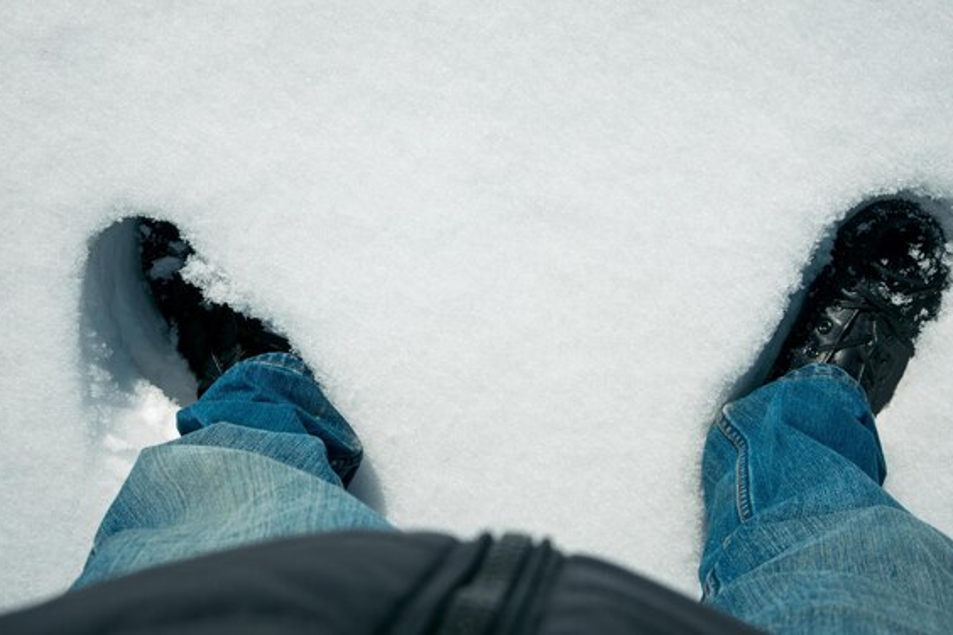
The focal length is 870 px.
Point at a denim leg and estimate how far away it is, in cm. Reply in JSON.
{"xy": [237, 475], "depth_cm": 65.2}
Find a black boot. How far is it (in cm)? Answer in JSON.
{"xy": [872, 298], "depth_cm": 87.1}
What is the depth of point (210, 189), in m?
0.863
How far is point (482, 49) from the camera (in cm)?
86.1
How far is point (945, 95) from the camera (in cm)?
85.0
